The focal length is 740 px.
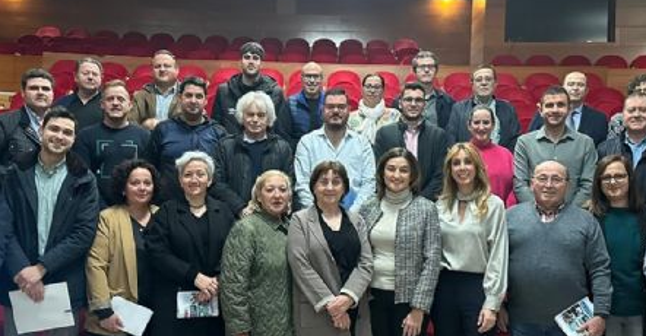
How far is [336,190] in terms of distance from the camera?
2.86 m

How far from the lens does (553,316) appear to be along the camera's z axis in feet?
9.28

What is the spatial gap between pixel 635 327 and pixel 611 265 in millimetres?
253

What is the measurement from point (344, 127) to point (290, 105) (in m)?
0.73

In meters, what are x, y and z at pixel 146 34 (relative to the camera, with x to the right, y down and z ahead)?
(-2.42, -1.84, 10.05)

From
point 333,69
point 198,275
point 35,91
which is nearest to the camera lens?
point 198,275

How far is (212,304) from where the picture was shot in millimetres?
2784

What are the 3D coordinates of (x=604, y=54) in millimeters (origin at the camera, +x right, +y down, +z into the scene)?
(3313, -1334, 8605)

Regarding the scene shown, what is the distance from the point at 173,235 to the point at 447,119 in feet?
7.12

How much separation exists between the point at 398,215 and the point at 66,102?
1911 millimetres

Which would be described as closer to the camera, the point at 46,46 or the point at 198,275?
the point at 198,275

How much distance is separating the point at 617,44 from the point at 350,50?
3.16 m

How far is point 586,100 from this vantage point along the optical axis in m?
6.40

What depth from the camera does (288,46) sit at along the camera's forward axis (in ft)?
29.9

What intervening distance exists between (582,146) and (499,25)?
5740 millimetres

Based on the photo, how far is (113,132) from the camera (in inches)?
131

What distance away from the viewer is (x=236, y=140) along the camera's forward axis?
3374 millimetres

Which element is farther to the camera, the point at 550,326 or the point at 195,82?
the point at 195,82

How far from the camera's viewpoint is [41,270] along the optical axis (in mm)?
2682

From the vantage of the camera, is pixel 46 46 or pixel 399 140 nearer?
pixel 399 140

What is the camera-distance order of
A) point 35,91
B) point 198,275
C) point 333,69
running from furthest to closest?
1. point 333,69
2. point 35,91
3. point 198,275

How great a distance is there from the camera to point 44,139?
276 centimetres

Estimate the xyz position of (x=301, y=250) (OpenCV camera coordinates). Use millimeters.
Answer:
(-80, 311, 2787)
